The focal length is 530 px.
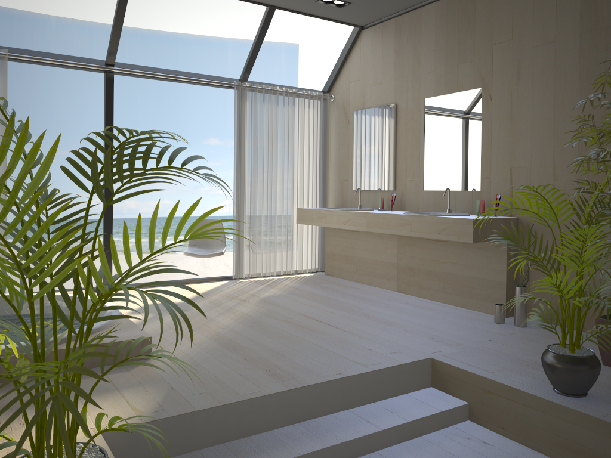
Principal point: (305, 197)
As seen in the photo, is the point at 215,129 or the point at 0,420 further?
the point at 215,129

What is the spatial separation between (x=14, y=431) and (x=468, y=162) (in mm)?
3748

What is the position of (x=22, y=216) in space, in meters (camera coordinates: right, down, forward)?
(-0.61, 0.04, 1.13)

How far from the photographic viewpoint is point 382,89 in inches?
215

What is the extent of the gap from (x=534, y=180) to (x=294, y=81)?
12.9 metres

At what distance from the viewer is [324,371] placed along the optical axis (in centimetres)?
281

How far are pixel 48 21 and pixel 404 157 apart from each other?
12435 mm

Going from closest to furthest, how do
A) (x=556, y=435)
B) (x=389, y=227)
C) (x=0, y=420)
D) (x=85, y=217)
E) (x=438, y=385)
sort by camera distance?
1. (x=85, y=217)
2. (x=0, y=420)
3. (x=556, y=435)
4. (x=438, y=385)
5. (x=389, y=227)

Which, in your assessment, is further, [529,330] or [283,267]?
[283,267]

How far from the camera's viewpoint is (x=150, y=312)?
13.5ft

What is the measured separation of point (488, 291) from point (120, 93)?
1302 cm

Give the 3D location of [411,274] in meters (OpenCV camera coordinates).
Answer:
(0.99, 0.72, 4.92)

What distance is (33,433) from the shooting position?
2055 mm

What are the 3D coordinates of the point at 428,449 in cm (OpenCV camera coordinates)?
(58, 120, 252)

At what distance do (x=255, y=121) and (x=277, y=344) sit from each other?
294 centimetres

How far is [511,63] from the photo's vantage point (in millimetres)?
4187

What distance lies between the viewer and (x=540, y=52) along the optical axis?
3.98 meters

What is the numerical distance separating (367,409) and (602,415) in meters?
1.08

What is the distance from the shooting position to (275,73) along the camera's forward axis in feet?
53.1

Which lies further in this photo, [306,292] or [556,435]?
[306,292]

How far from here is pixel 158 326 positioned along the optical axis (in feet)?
12.1

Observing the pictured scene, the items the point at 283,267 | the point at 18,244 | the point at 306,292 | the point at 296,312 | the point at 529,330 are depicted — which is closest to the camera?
the point at 529,330

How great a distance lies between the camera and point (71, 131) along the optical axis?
1424cm
